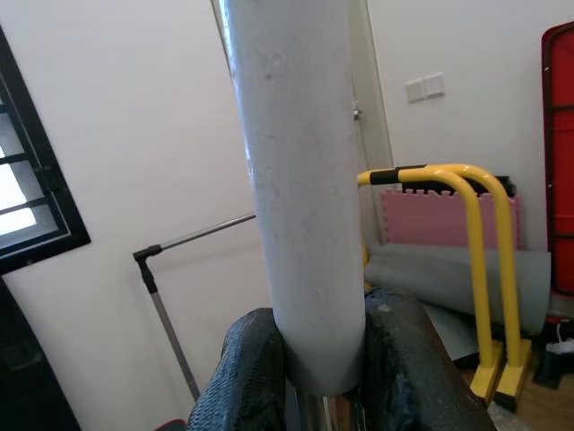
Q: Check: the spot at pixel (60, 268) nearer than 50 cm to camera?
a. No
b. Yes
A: a.
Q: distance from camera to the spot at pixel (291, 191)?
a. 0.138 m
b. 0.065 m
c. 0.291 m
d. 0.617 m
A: b.
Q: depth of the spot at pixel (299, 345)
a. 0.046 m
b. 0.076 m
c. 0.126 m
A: b.
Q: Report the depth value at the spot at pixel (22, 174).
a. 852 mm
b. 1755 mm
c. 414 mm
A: a.
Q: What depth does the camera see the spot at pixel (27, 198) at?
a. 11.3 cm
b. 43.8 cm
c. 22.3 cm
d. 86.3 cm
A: d.
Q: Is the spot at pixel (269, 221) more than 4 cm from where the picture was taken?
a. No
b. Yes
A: b.
